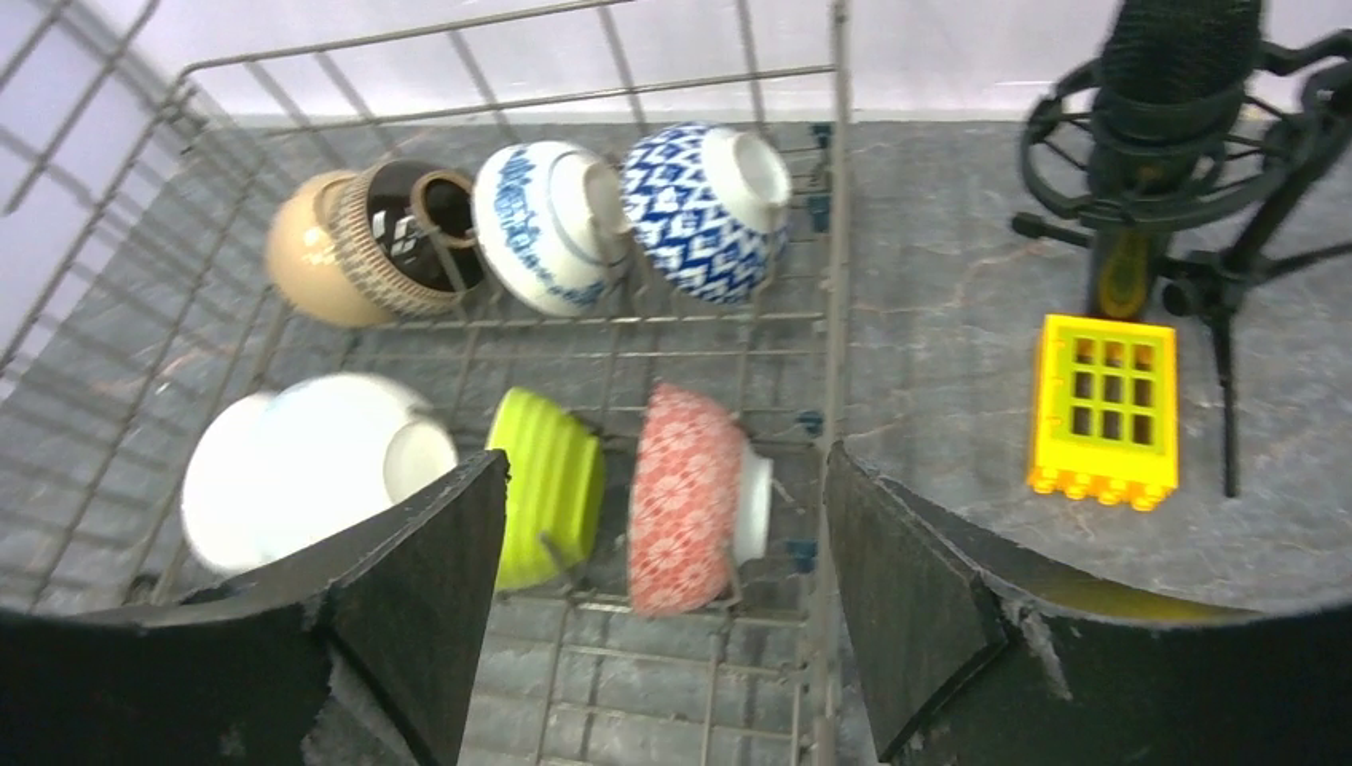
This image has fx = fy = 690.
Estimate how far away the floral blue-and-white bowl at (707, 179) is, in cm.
39.1
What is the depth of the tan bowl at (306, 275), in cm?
46.5
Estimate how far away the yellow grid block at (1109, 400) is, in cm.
38.9
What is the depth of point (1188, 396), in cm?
39.1
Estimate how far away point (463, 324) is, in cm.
51.3
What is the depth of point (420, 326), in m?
0.520
